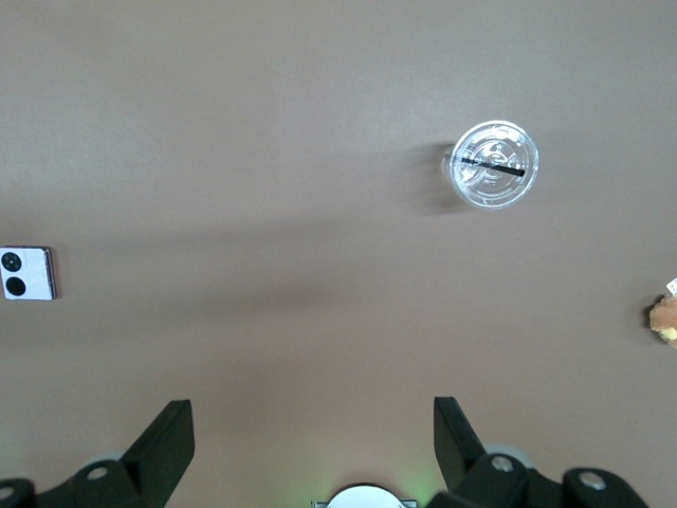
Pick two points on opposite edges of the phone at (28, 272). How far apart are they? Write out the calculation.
Actual span ~ 8.6 cm
Endpoints: (28, 247), (28, 300)
Span in pixels = 300 - 247 = 53 px
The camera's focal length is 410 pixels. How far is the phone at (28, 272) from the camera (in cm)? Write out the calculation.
Distance = focal length * actual span / span in pixels = 410 * 8.6 / 53 = 66.5 cm
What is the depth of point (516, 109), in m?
0.56
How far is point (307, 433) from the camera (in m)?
0.69
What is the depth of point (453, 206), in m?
0.60
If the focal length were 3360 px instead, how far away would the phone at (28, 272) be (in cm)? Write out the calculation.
Distance = focal length * actual span / span in pixels = 3360 * 8.6 / 53 = 545.2 cm
